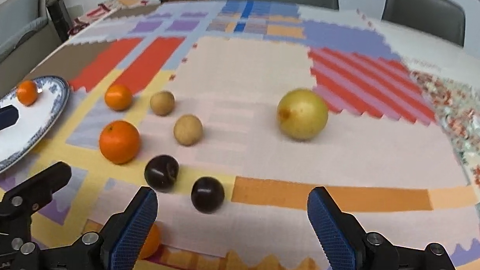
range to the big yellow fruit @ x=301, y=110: 0.199 m
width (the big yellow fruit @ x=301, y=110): 0.046 m
